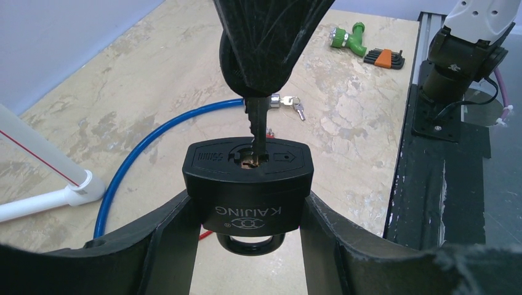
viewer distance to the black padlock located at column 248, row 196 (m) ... 0.11
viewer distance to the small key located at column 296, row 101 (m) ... 0.49
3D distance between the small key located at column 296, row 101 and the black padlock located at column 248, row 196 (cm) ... 40
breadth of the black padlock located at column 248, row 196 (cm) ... 5
